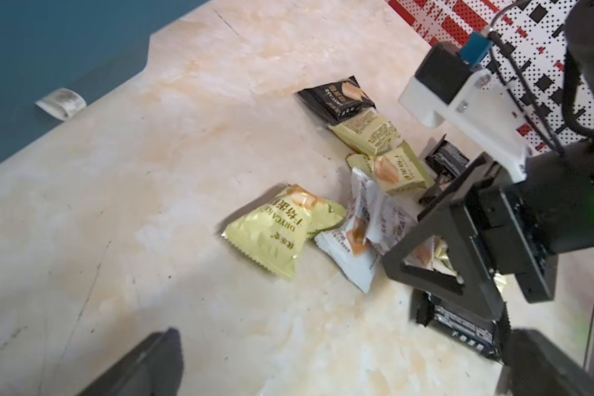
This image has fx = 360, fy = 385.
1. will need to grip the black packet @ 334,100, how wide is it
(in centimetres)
4 centimetres
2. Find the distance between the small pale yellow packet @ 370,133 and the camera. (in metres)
0.35 metres
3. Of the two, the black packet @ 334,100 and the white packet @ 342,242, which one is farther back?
the black packet
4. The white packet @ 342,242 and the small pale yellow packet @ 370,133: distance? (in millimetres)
117 millimetres
